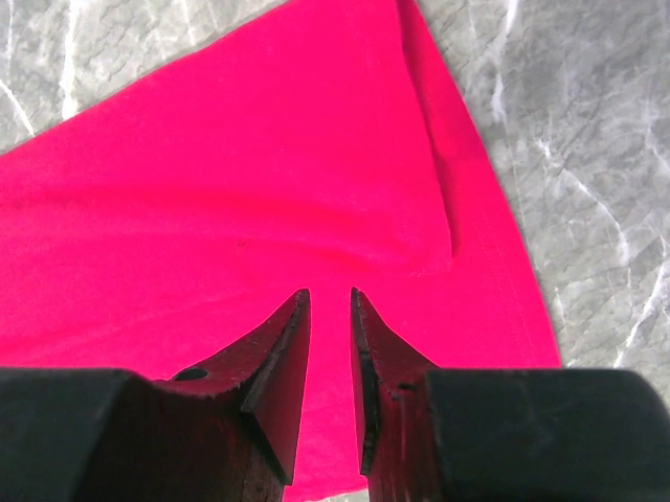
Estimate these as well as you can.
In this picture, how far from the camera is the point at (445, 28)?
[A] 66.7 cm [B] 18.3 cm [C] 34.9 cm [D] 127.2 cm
B
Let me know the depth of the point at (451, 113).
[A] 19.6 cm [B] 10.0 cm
A
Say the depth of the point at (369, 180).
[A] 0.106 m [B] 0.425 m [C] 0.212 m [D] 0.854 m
C
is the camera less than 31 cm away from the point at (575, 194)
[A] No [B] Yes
B
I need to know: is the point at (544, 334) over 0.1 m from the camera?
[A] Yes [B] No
A
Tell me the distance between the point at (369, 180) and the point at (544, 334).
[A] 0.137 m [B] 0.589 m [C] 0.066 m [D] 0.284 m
A
